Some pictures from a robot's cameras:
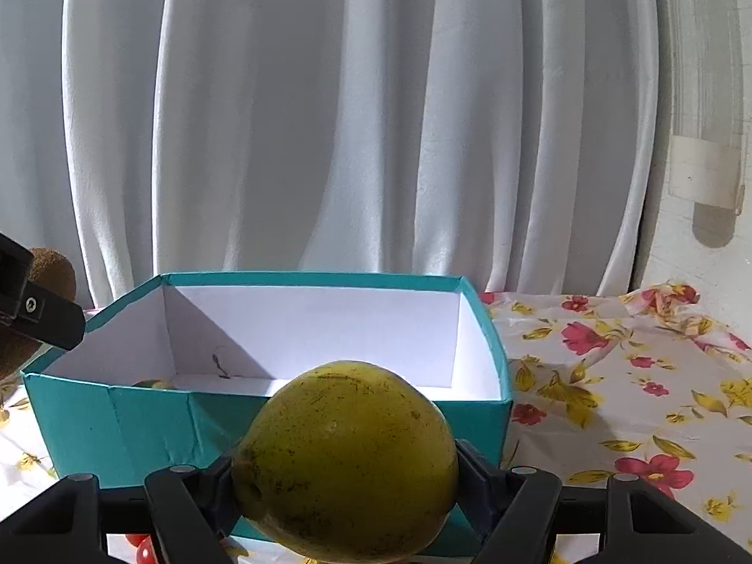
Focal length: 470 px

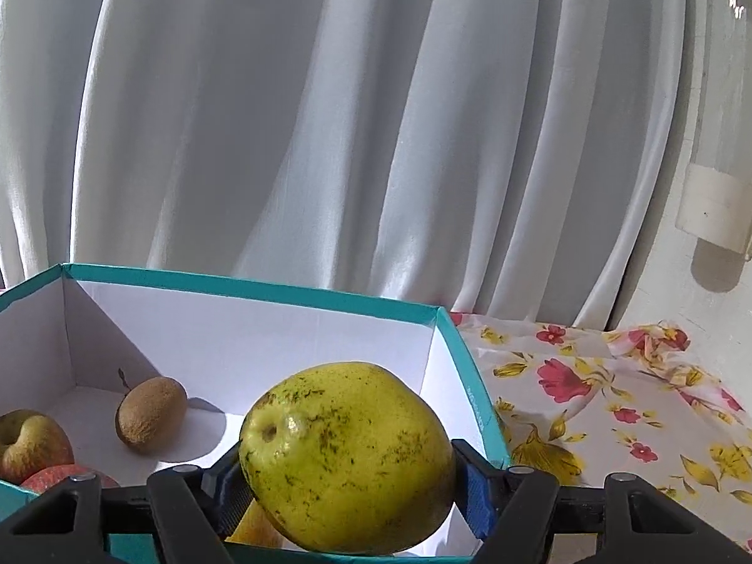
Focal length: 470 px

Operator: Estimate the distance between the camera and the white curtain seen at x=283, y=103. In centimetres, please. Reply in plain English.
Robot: That's 43.8 centimeters.
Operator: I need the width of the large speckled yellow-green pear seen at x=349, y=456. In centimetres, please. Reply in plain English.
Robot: 4.7 centimeters
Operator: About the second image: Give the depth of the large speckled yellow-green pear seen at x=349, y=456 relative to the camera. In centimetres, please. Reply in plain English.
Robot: 9.7 centimeters.
